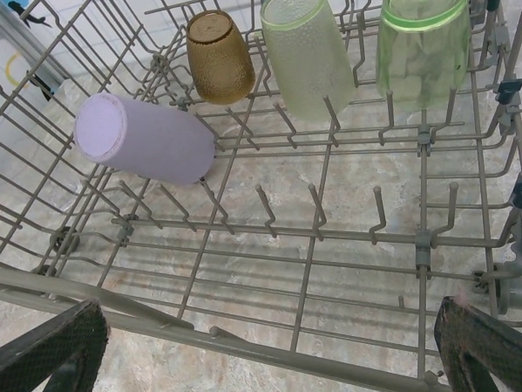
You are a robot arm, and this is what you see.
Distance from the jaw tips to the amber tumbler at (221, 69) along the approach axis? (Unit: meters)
0.311 m
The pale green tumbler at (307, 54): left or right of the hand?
Right
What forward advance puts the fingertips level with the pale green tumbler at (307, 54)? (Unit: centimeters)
25.1 cm
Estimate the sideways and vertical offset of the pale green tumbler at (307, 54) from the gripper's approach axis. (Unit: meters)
0.033 m right, then 0.051 m up
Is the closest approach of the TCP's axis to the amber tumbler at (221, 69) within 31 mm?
No
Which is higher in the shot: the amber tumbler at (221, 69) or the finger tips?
The amber tumbler at (221, 69)
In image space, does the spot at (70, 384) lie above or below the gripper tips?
Below
